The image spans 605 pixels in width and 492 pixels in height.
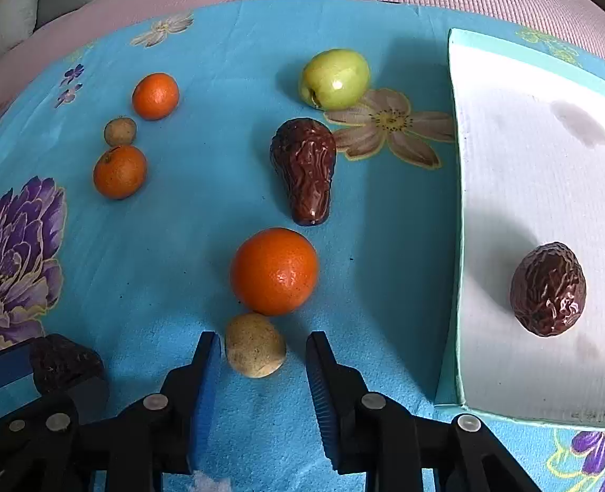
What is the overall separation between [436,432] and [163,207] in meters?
0.170

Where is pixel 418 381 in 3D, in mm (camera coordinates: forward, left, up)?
(116, -48, -53)

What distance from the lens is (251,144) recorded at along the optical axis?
0.188 m

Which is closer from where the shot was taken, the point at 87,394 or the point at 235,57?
the point at 87,394

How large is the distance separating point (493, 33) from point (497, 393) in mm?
303

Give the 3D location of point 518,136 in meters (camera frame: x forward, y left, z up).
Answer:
(0.161, -0.136, 0.067)

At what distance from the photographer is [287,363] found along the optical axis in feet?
0.414

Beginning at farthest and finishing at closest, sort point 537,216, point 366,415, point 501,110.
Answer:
1. point 501,110
2. point 537,216
3. point 366,415

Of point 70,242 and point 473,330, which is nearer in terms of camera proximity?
point 473,330

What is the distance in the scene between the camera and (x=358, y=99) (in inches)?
7.30

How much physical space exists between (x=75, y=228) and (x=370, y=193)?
0.610 ft

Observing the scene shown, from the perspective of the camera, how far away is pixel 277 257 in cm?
12.0

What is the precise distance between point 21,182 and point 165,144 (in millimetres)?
170

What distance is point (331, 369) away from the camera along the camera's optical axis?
0.090 meters

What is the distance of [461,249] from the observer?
10.6 cm

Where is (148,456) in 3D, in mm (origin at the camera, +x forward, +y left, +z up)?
(53, 32, -46)

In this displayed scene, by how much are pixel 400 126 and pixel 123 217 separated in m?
0.176

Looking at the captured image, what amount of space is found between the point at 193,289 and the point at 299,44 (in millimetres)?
217

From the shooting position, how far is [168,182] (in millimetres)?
182

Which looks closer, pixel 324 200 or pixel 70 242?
pixel 324 200

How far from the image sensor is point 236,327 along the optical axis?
11.7cm

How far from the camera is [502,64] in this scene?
0.179m

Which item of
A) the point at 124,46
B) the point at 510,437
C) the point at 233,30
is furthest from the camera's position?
the point at 124,46
